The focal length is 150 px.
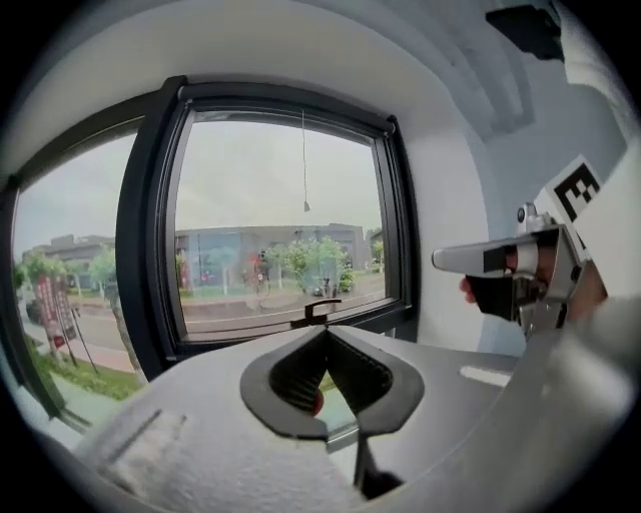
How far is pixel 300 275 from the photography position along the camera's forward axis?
0.48 meters

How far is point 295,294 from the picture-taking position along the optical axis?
1.563ft

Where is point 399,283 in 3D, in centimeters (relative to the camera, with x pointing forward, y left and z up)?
(57.5, -31.3, -12.5)

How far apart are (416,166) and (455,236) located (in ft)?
1.08

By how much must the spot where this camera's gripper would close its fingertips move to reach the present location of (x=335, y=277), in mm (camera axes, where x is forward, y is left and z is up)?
(427, -36, -34)

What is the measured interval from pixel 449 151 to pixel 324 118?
480 mm

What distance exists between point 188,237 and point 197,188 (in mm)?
142

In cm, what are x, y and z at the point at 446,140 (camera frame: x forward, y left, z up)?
(38.2, -45.1, 41.0)

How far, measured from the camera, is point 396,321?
0.54 meters

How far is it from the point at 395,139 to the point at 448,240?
1.657 ft

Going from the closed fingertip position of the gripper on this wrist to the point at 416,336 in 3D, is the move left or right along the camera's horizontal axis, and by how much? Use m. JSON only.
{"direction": "right", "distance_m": 0.393}

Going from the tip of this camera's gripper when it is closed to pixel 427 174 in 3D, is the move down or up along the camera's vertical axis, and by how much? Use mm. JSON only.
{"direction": "up", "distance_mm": 357}

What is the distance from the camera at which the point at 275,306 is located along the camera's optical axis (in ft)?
1.47

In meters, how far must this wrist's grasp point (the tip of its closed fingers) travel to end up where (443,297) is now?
0.56

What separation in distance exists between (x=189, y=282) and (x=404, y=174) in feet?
2.81

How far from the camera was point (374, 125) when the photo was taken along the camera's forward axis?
52.0 cm

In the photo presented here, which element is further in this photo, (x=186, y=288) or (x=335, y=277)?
(x=335, y=277)

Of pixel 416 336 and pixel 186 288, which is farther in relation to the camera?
pixel 416 336

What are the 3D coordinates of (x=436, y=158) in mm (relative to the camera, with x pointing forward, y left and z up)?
(435, -427, 354)

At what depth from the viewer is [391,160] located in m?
0.56

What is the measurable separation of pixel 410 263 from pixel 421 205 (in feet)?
0.77

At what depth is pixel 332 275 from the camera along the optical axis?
1.745ft

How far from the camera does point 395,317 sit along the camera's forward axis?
534 mm

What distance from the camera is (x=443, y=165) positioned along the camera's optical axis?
417mm

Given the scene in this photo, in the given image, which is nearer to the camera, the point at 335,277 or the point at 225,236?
the point at 225,236
